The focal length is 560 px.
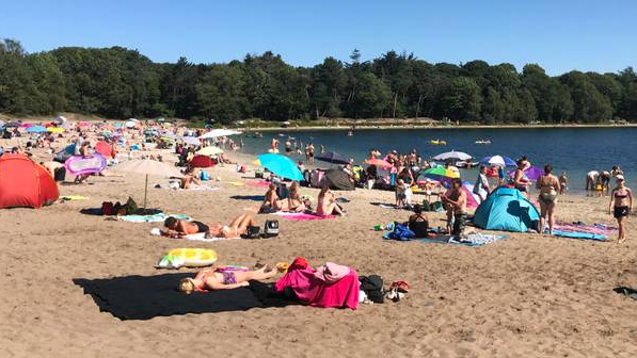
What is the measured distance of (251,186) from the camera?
785 inches

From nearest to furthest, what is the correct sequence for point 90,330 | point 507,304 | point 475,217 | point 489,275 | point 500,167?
point 90,330
point 507,304
point 489,275
point 475,217
point 500,167

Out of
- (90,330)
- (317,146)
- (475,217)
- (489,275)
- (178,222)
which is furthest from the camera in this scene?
(317,146)

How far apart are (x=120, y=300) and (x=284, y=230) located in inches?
218

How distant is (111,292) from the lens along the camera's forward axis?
287 inches

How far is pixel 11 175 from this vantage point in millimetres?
13168

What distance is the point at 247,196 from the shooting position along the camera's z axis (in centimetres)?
1741

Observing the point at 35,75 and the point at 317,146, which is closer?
the point at 317,146

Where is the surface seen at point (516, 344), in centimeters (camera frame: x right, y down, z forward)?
(218, 182, 603)

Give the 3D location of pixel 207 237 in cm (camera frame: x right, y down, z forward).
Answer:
(-220, 116, 1105)

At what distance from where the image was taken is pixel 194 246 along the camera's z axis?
10451mm

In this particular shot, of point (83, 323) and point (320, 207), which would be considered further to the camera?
point (320, 207)

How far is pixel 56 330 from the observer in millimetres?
6026

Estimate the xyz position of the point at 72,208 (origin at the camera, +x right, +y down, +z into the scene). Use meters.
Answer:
(-6.06, 0.73, 13.73)

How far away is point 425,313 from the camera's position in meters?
7.00

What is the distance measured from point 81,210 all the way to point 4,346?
8360 millimetres

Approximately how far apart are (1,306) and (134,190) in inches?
442

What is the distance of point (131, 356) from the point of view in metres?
5.46

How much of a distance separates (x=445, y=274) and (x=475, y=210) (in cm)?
656

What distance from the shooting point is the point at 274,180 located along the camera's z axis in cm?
2168

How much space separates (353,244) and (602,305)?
4.81m

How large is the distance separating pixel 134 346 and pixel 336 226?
758cm

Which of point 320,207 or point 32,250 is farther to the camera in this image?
point 320,207
